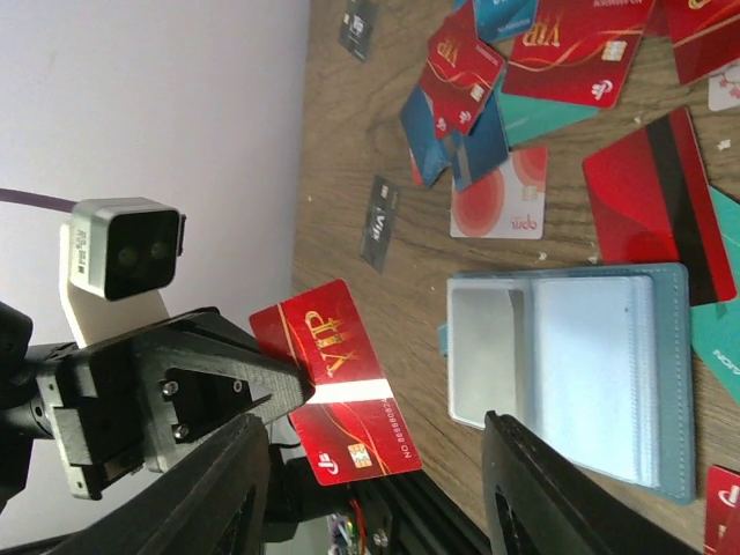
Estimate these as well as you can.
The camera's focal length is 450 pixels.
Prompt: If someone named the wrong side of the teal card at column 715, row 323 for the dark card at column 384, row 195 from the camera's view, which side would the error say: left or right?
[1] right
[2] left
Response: [1]

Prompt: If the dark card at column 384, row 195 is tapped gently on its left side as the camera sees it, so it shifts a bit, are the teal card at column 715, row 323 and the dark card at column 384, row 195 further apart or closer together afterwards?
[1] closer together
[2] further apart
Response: [1]

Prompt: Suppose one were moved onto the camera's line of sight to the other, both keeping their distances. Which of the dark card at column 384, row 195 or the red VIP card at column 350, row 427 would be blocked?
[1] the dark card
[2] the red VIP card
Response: [1]

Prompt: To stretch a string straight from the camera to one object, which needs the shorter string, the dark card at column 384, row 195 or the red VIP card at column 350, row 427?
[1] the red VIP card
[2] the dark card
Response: [1]

